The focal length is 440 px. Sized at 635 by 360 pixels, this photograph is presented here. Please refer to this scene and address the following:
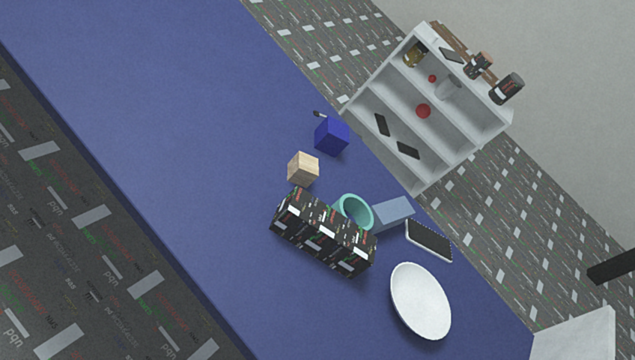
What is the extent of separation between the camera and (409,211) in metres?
1.061

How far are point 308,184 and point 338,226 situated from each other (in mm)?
152

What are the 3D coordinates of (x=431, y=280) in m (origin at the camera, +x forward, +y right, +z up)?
(1.005, 0.259, -0.229)

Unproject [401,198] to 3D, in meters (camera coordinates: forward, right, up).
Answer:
(1.075, 0.205, -0.045)

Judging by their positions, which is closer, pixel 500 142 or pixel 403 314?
pixel 403 314

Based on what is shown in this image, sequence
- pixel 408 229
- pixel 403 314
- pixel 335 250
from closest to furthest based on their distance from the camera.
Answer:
1. pixel 335 250
2. pixel 403 314
3. pixel 408 229

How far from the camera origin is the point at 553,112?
351.0 centimetres

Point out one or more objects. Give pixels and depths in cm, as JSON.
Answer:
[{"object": "block", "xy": [302, 169], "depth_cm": 93.8}, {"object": "box", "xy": [324, 233], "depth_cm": 83.1}]

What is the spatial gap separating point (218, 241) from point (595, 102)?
11.510 feet

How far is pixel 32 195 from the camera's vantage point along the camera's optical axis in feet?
4.136

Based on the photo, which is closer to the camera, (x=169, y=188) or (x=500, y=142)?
(x=169, y=188)

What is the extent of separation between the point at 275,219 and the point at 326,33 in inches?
89.73

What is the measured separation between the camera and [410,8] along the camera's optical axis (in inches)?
141.42

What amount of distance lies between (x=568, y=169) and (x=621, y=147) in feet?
1.323

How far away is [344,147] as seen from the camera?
3.536 ft

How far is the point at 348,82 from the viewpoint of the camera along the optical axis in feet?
8.814

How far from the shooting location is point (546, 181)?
3644 mm

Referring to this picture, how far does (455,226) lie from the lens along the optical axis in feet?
8.040
